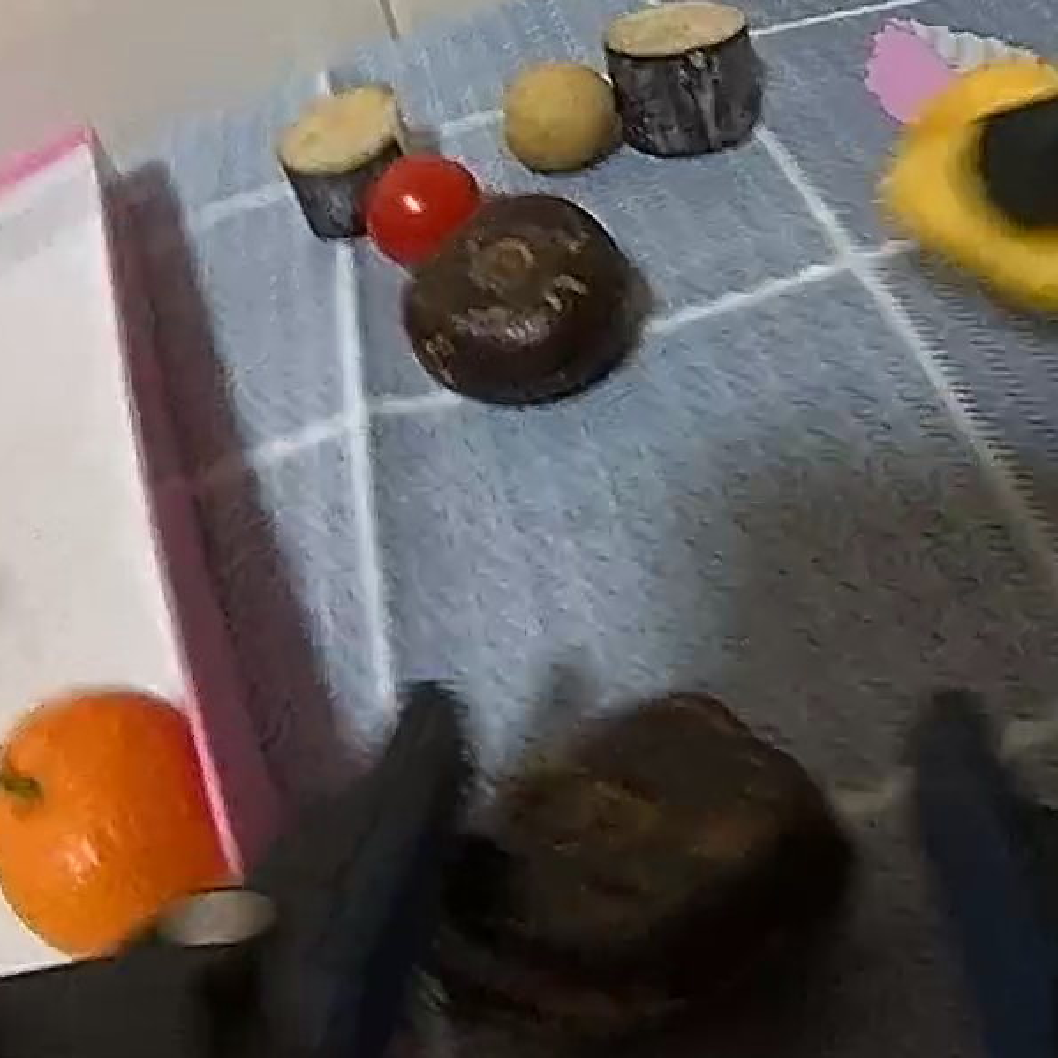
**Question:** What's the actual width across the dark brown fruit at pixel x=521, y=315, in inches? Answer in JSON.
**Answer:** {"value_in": 1.6}

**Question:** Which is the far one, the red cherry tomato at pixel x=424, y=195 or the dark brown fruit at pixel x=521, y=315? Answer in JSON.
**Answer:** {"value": "red cherry tomato"}

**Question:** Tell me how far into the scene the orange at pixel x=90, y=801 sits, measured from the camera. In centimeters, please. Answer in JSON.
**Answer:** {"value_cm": 11.8}

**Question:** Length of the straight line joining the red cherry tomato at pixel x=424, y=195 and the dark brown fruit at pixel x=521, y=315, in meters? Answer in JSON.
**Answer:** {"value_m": 0.054}

